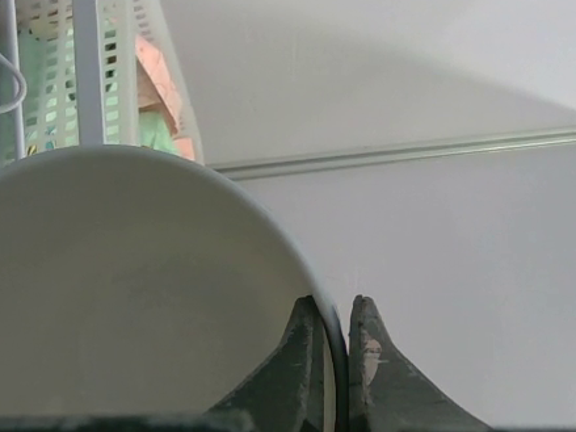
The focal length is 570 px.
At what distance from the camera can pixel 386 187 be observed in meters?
1.062

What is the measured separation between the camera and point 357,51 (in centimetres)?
70.8

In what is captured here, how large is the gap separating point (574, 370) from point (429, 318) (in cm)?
28.5

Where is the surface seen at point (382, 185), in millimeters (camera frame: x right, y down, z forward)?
(180, -56, 1062)

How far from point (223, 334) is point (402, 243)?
90.3cm

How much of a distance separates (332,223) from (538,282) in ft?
1.327

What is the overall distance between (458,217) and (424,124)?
0.662ft

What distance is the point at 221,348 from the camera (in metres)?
0.166

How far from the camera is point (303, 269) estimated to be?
0.442 ft

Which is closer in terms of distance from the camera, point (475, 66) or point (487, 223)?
point (475, 66)

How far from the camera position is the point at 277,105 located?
2.734 ft

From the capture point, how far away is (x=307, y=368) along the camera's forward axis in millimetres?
94

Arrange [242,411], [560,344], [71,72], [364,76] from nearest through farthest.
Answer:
[242,411]
[71,72]
[364,76]
[560,344]

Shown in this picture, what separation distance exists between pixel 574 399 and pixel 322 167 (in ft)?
2.059

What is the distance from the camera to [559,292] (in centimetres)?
101.7

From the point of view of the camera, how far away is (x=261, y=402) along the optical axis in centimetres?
8.0

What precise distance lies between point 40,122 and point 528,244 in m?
0.908

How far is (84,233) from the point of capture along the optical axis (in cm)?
16.1

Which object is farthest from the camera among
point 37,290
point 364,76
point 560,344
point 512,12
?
point 560,344

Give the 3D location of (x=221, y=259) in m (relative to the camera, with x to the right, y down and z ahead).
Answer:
(-0.018, 0.012, 0.161)

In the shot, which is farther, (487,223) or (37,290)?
(487,223)

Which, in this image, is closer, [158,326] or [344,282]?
[158,326]

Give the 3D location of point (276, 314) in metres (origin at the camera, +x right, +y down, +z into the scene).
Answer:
(-0.003, 0.027, 0.157)
